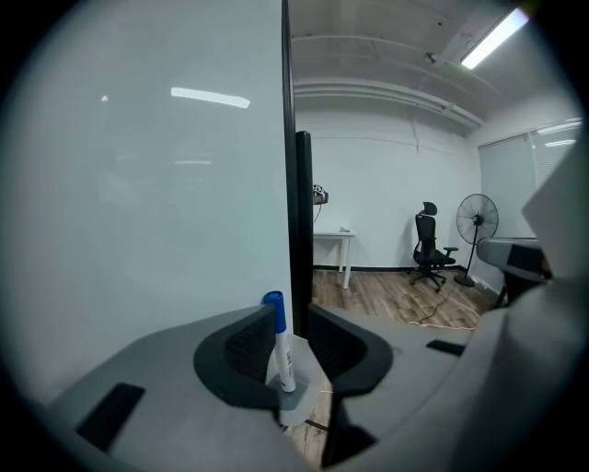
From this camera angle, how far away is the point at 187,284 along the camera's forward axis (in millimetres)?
65

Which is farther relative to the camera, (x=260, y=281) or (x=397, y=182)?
(x=397, y=182)

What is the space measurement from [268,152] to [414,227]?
2.751 meters

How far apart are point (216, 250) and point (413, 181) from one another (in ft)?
9.191

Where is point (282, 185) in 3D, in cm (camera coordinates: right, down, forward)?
(-1.1, -5.3, 14.0)

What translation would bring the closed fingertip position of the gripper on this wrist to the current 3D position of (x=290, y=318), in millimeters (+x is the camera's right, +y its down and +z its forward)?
(-12, 58, 62)

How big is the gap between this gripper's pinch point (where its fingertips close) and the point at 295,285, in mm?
68

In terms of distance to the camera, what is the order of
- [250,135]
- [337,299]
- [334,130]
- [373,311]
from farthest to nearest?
1. [334,130]
2. [337,299]
3. [373,311]
4. [250,135]

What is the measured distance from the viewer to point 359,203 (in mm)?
2064

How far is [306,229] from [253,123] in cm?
12.7

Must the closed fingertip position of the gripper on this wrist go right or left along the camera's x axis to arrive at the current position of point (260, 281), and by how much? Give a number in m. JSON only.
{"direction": "left", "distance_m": 0.038}

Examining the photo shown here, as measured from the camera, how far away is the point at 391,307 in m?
1.329

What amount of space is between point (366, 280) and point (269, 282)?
2278mm

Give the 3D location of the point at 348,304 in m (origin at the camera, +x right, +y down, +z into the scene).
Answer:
(0.652, 0.812, 1.491)

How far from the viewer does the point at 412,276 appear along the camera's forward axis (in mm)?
1891

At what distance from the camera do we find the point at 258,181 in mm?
109

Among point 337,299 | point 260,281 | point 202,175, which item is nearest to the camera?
point 202,175

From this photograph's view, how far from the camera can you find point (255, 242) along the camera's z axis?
4.45 inches

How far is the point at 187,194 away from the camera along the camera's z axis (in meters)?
0.063

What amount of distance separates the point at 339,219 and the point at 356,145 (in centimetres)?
126.4

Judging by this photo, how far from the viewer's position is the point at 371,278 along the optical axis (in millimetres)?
2012

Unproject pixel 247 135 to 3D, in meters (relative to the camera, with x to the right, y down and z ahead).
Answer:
(-0.036, -0.080, 0.092)

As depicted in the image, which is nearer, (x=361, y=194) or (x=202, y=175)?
(x=202, y=175)

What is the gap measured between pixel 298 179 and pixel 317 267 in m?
2.493

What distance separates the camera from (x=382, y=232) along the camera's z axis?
2071mm

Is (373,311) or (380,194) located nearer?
(373,311)

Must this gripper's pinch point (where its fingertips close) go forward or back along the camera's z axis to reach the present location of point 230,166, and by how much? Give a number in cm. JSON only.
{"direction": "back", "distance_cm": 2.5}
